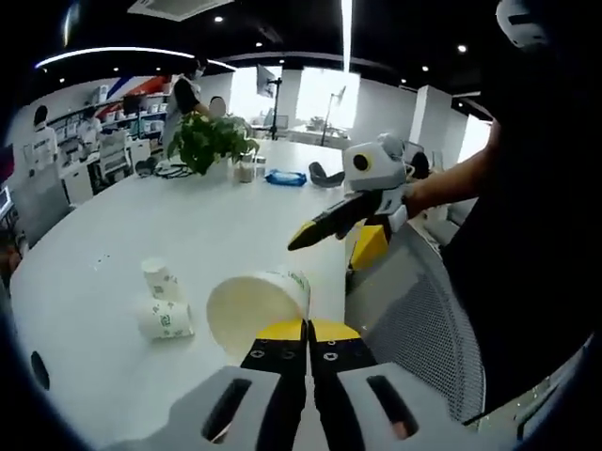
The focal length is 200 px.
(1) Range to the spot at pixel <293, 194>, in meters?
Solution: 0.773 m
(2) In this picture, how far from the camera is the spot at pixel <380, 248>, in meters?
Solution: 0.176 m
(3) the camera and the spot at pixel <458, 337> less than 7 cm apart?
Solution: no
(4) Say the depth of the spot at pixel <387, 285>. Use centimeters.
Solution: 34.9 cm
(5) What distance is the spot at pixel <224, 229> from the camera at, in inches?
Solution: 20.4 in
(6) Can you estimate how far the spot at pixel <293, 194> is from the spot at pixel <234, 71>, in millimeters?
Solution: 6240 mm
